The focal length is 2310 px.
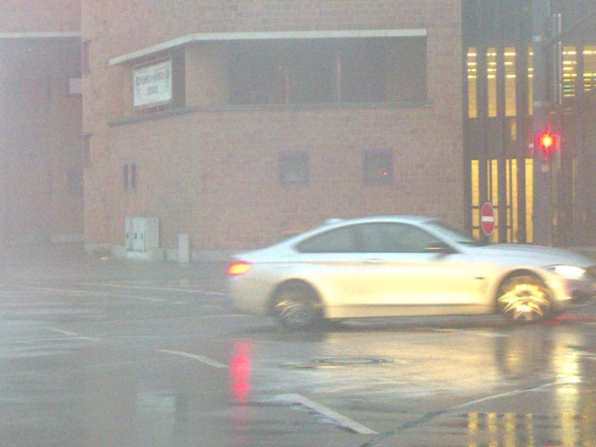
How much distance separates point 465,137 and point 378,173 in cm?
267

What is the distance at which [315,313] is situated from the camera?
93.3 ft

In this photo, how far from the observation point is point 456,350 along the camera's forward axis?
27.9 m

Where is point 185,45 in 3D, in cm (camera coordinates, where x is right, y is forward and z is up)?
(-339, 7016, 537)

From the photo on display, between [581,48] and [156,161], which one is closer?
[581,48]

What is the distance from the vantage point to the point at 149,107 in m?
76.6

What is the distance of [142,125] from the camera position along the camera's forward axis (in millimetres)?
76405

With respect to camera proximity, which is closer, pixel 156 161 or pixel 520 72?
pixel 520 72

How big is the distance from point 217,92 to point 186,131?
8.50 ft

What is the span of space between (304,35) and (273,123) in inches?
105

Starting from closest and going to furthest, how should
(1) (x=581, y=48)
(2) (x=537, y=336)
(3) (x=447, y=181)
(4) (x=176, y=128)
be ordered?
1. (2) (x=537, y=336)
2. (1) (x=581, y=48)
3. (3) (x=447, y=181)
4. (4) (x=176, y=128)

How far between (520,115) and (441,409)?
3949cm

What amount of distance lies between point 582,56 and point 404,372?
103 ft

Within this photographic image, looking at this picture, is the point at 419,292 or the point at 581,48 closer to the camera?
the point at 419,292

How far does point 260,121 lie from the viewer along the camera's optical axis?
66.7m

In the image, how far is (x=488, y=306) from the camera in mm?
27860

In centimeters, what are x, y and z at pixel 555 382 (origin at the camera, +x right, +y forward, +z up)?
(307, 2779, -188)

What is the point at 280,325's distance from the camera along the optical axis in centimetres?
2873

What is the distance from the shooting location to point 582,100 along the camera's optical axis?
58.2 meters

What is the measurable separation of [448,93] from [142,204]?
14.0m

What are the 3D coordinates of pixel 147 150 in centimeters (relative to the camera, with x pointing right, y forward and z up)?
(-494, 7567, 237)

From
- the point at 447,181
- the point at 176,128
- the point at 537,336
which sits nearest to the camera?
the point at 537,336

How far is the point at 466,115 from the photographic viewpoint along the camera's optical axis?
66.7 meters
